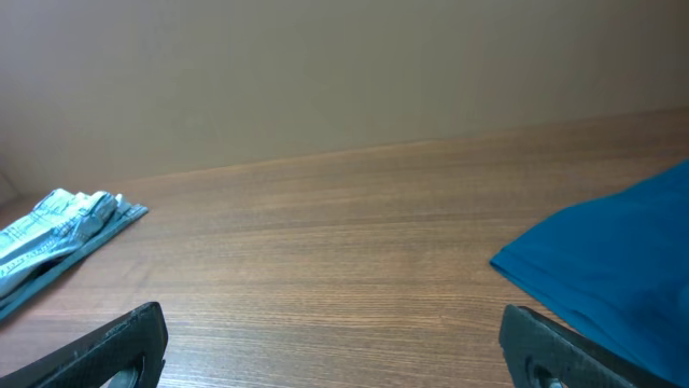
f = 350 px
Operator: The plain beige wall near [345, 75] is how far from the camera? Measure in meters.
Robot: Its depth is about 0.58 m.
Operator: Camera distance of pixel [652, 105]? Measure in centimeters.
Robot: Approximately 52 cm.
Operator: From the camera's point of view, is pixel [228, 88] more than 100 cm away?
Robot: no
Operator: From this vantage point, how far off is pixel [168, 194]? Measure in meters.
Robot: 0.66 m.
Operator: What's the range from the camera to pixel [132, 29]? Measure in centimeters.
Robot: 60 cm or so.
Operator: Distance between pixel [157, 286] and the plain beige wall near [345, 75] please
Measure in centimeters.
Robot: ~41 cm
